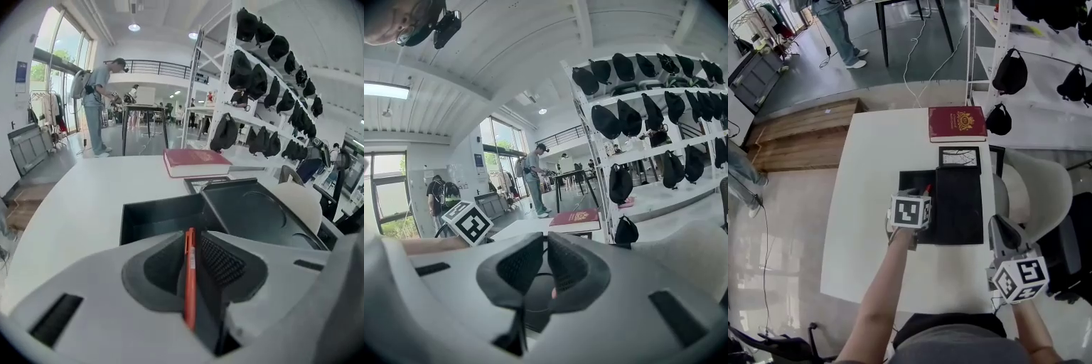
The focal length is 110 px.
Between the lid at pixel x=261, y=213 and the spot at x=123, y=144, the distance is 1609 mm.
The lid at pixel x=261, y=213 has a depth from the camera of 132 mm.
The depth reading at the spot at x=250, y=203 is 150 mm.
